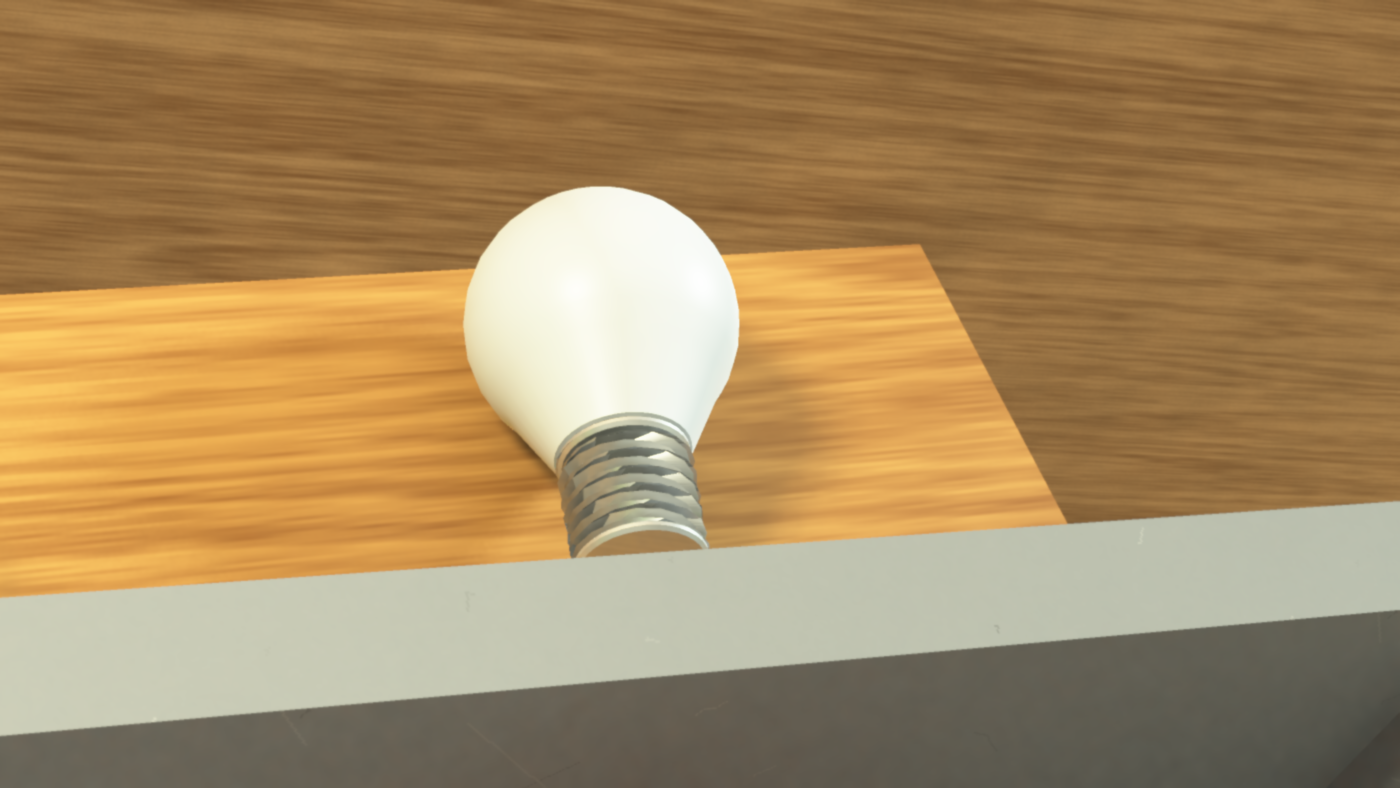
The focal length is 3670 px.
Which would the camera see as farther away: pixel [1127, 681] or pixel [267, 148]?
Pixel [267, 148].

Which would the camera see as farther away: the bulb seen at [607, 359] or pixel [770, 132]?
Pixel [770, 132].

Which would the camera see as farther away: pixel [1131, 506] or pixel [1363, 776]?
Pixel [1131, 506].

